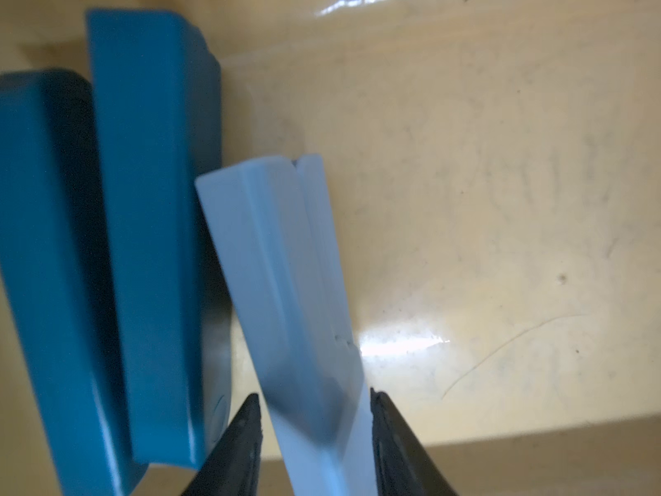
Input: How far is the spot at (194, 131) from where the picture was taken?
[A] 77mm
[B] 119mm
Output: A
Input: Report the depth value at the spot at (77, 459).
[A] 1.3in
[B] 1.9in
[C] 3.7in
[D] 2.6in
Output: C
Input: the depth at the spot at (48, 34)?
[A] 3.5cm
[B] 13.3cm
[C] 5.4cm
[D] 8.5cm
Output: D
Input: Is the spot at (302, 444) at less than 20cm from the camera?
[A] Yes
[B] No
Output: A
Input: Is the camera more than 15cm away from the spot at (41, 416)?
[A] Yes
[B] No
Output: B
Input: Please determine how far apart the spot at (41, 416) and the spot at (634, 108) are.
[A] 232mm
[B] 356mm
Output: A
